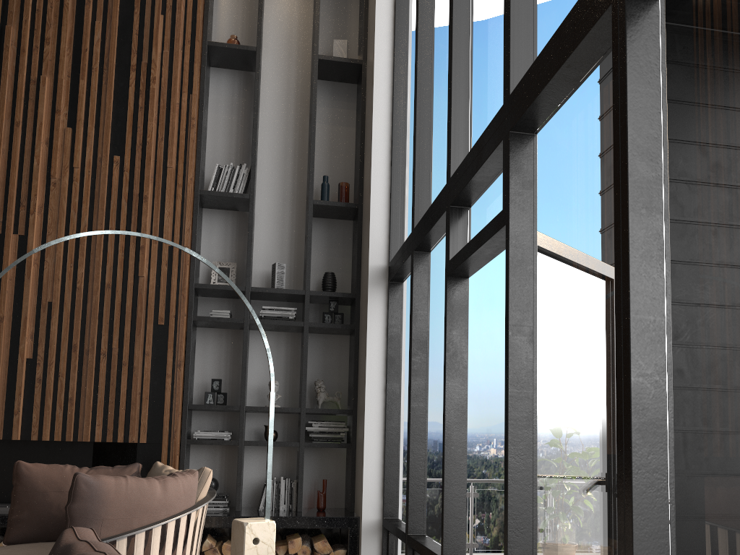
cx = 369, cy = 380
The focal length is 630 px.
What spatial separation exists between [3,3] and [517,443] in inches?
218

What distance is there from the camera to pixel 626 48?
1766mm

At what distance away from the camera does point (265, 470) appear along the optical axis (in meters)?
5.63

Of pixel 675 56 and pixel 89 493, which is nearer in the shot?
pixel 675 56

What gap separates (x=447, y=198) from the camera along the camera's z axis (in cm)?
351

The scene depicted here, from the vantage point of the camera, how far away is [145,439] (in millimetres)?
4994

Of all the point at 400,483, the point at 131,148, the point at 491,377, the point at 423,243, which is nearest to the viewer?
the point at 423,243

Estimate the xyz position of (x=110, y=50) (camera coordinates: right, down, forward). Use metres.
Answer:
(-2.14, -2.73, 5.22)

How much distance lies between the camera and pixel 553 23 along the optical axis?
249 centimetres

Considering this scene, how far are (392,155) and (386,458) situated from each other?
250 cm

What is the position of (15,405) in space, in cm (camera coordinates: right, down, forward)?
(-272, 19, 485)

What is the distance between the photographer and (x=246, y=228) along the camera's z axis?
5792 millimetres

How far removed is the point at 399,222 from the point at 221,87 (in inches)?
89.0

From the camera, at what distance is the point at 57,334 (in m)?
4.98

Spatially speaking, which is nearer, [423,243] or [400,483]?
[423,243]

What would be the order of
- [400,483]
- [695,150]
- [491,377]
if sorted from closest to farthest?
[695,150] < [400,483] < [491,377]

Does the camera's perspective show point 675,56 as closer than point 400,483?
Yes

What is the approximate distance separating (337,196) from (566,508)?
14.6 feet

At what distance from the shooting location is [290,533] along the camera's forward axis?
5.49 m

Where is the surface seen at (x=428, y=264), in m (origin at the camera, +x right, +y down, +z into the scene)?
(0.40, -0.79, 4.30)

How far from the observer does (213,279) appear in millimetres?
5553

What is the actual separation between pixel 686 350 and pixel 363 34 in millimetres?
5281

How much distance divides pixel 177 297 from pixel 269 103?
216cm
